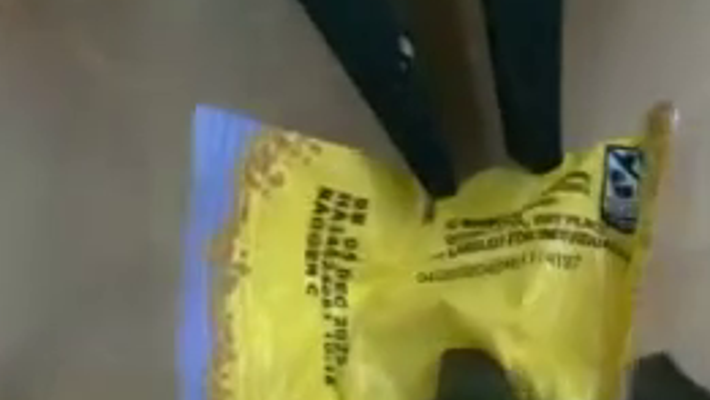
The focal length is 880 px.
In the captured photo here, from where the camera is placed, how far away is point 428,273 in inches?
4.00

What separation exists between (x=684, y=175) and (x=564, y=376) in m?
0.027

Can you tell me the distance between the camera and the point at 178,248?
118 millimetres

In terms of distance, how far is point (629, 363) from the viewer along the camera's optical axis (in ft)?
0.300

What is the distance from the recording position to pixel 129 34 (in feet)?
0.439

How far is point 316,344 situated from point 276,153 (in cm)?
2.3

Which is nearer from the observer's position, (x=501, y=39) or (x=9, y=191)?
(x=501, y=39)

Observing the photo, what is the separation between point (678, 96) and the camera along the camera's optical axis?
10.1cm

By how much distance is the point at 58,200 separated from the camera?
12.8 cm

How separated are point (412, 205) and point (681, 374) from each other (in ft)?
0.123

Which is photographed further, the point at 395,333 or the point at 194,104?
the point at 194,104

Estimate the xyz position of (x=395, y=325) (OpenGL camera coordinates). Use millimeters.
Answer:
(5, -14, -101)

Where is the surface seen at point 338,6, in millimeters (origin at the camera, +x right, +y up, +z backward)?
(-1, 21, -99)

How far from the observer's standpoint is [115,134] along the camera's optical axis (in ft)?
0.421

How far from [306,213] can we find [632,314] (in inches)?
1.55

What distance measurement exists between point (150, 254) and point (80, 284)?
1.0cm

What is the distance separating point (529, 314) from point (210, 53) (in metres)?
0.061

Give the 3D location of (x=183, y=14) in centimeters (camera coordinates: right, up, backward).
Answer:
(-2.3, 2.6, -13.2)

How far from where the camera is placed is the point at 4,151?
13.4 cm

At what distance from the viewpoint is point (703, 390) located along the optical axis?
0.086 metres
